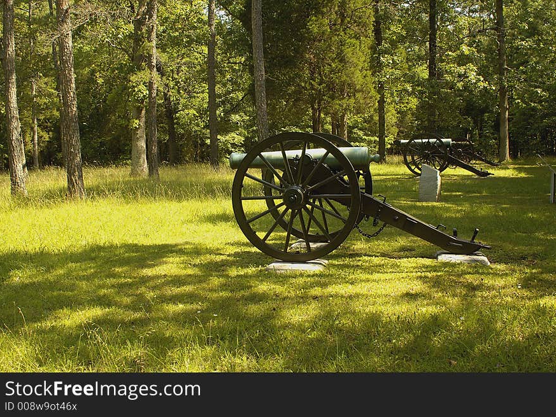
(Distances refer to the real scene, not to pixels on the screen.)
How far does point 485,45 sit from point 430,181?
16048mm

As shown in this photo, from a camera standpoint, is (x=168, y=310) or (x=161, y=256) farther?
(x=161, y=256)

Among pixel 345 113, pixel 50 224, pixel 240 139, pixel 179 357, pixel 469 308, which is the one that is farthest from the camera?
pixel 240 139

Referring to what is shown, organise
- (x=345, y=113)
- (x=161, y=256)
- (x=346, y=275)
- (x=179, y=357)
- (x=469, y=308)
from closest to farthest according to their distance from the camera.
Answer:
(x=179, y=357)
(x=469, y=308)
(x=346, y=275)
(x=161, y=256)
(x=345, y=113)

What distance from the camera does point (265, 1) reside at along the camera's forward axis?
22016mm

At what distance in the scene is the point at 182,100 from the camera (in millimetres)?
29378

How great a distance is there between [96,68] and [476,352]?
23.2 metres

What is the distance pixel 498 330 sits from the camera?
12.0 ft

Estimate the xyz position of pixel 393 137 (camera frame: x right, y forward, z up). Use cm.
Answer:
(766, 3528, 474)

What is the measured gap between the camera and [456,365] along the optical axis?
10.6 ft

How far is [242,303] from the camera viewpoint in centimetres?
452

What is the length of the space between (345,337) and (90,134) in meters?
34.4

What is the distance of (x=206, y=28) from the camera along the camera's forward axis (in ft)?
78.7

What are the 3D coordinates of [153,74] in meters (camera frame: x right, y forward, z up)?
(-3.76, 15.98, 4.04)

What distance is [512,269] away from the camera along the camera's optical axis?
217 inches

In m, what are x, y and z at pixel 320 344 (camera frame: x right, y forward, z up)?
(0.28, 3.57, -0.91)

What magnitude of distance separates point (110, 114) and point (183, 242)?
25.9 metres

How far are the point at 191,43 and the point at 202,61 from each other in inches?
113

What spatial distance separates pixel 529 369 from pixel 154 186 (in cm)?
1123

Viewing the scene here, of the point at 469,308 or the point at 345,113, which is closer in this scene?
the point at 469,308

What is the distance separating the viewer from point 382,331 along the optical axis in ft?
12.3

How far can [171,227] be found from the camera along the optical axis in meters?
8.31
